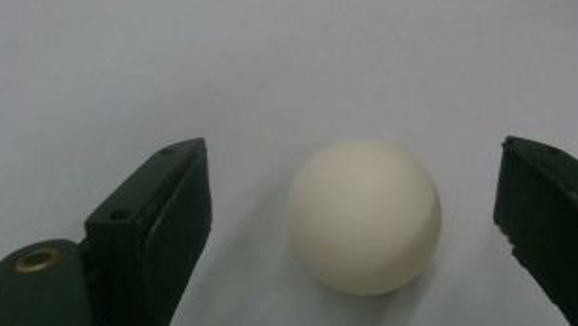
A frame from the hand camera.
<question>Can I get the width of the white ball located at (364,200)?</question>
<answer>3.6 centimetres</answer>
